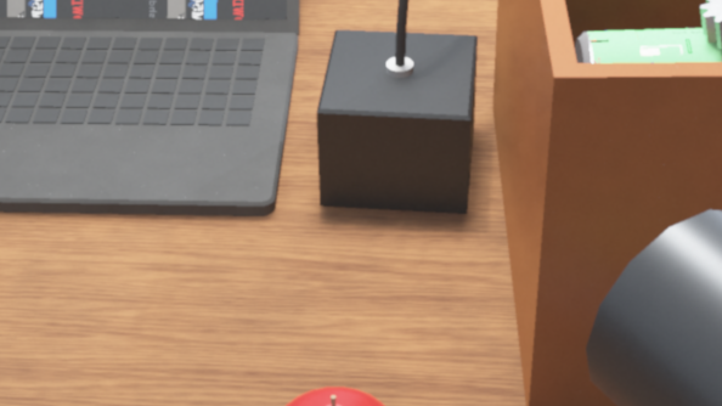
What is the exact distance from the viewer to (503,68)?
94.7cm

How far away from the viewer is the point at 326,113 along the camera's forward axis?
2.989ft

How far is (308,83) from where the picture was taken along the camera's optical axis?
1.072 metres

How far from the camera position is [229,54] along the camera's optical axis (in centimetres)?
108.1

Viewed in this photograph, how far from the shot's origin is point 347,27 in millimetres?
1133

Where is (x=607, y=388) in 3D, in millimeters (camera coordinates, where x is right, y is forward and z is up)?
(73, 445, -55)

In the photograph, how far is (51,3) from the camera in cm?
111.0

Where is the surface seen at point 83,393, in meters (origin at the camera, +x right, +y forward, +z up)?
(-0.155, 0.828, -0.106)

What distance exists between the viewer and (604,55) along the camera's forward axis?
86.6 cm

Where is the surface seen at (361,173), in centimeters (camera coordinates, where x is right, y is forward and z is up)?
(0.0, 93.6, 1.9)

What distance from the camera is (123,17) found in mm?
1109

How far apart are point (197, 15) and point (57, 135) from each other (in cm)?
16.2

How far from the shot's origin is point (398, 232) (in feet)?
3.071
